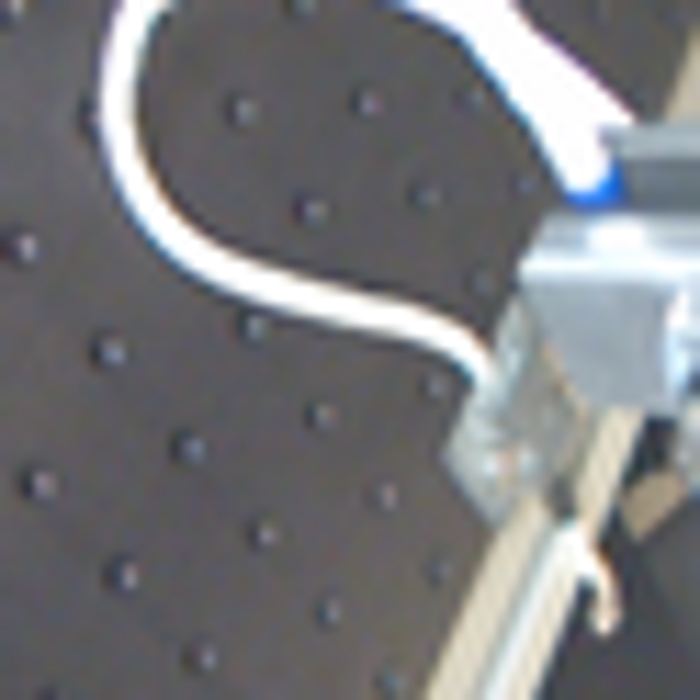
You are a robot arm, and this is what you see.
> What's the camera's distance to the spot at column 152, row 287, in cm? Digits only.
23.7
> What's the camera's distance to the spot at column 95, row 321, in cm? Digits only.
23.0
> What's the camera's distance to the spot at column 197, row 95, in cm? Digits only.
24.1
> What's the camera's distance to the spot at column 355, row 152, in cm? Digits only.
26.7
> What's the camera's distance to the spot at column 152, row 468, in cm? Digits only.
24.0
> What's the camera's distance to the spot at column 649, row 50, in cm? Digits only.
33.2
